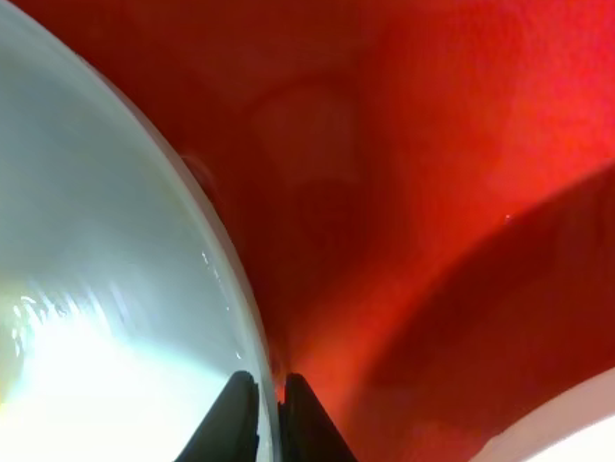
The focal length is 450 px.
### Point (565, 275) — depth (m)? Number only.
0.087

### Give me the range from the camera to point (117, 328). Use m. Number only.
0.108

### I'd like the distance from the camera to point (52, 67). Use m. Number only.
0.091

